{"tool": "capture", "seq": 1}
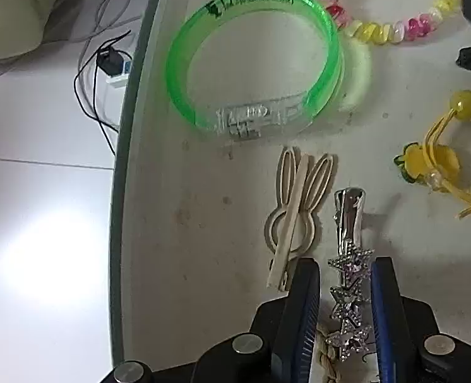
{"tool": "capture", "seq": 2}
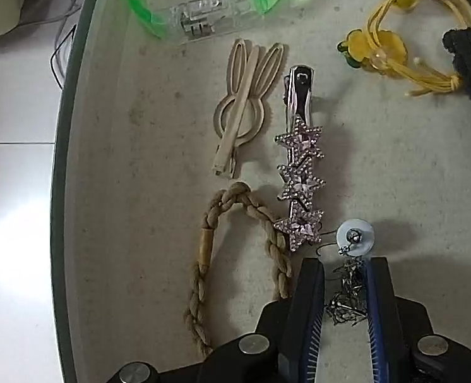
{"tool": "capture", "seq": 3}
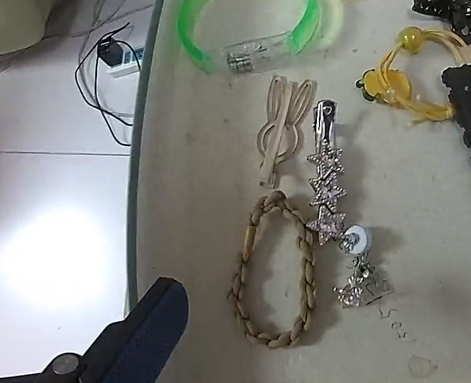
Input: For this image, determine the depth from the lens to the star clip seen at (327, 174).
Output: It's 168 mm away.
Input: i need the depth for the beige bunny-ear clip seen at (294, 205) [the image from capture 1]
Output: 148 mm.
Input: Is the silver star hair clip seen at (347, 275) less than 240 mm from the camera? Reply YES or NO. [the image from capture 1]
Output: YES
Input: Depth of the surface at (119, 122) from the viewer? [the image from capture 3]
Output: Around 891 mm.
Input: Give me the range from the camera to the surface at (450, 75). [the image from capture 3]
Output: Estimated at 155 mm.
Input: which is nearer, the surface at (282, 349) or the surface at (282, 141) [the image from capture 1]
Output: The surface at (282, 349) is closer.
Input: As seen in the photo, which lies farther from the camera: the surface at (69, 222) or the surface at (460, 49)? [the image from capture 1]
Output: I'd go with the surface at (69, 222).
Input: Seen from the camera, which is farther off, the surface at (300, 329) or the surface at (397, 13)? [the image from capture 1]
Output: The surface at (397, 13).
